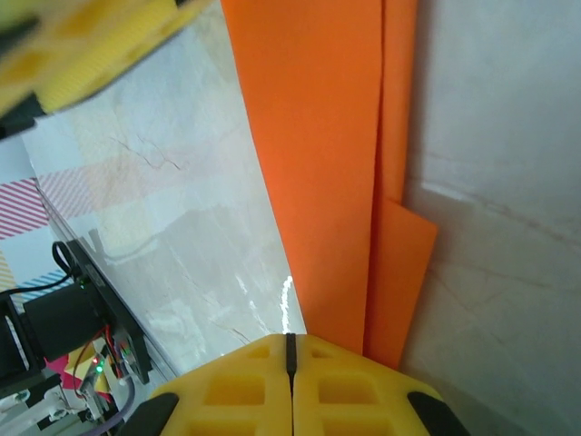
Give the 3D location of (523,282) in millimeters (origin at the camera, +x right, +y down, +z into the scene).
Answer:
(35, 9, 52)

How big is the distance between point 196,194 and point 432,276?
0.285ft

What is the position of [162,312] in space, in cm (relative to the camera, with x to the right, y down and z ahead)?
(-7.6, 5.8, 21.9)

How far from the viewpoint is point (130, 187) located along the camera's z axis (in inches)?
7.17

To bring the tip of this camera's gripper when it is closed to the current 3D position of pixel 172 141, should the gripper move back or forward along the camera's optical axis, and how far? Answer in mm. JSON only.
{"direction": "forward", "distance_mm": 33}

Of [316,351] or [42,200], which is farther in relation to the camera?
[42,200]

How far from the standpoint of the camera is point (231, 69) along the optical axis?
0.09 meters

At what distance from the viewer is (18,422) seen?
1046 millimetres

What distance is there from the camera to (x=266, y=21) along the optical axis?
69 millimetres

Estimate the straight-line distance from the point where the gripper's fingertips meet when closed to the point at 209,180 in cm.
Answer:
5.9

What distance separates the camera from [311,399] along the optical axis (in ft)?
0.20

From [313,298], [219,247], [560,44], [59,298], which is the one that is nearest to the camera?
[560,44]

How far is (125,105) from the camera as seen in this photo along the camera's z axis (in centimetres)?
14.9

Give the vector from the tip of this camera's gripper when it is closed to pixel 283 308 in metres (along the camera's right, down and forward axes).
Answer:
(-0.002, -0.008, 0.014)

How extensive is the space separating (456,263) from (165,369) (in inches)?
10.53

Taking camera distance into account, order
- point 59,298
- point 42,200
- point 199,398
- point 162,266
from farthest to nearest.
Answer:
point 42,200
point 59,298
point 162,266
point 199,398

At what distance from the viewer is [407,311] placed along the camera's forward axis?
0.220 feet

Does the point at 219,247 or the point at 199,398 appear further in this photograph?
the point at 219,247

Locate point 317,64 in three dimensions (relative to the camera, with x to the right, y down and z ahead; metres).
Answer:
(0.006, -0.028, 0.063)

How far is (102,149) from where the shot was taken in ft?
0.65

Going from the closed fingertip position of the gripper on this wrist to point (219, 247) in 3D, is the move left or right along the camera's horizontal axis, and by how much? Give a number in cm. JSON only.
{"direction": "left", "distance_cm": 2.5}

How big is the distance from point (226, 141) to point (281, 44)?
3.7 centimetres

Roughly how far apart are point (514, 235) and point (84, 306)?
0.37 m

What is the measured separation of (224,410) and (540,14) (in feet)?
0.23

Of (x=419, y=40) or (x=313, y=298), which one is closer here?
(x=419, y=40)

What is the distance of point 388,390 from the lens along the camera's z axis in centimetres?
6.3
